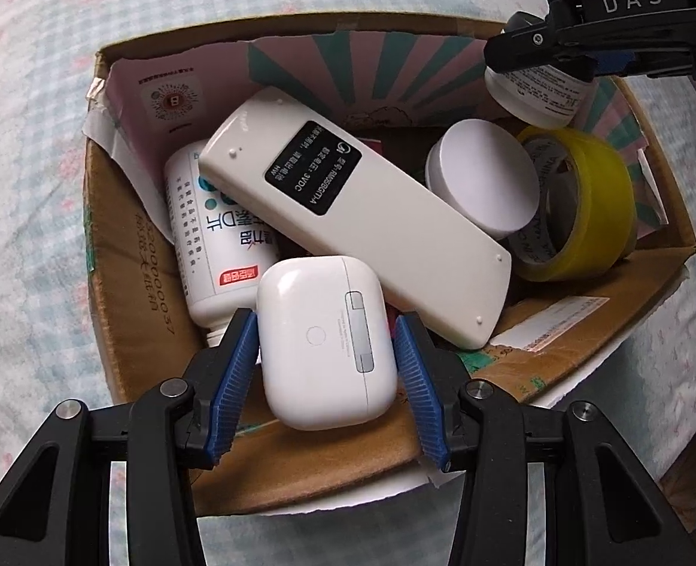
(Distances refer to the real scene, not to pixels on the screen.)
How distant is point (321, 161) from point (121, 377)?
11.9 centimetres

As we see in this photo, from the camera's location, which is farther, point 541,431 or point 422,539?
point 422,539

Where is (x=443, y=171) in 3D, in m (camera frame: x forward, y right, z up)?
(0.169, 0.047, 0.053)

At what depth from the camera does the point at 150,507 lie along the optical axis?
0.159ft

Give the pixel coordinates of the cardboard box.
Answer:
(131, 339)

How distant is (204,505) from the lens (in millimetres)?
88

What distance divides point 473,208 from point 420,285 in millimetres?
50

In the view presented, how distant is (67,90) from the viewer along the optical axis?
20.6 cm

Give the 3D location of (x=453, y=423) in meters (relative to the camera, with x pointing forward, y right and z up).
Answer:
(0.075, 0.024, -0.031)

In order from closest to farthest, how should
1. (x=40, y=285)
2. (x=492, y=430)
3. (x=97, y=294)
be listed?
(x=492, y=430) → (x=97, y=294) → (x=40, y=285)

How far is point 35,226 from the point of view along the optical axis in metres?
0.19

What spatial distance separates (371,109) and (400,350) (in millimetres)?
155

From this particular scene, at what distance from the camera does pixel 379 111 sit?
0.680 feet

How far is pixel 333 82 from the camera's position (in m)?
0.17

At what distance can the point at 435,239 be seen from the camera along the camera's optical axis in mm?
161

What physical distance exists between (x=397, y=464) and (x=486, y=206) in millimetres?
128

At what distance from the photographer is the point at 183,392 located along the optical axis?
0.08 meters

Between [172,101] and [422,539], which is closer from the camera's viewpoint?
[172,101]
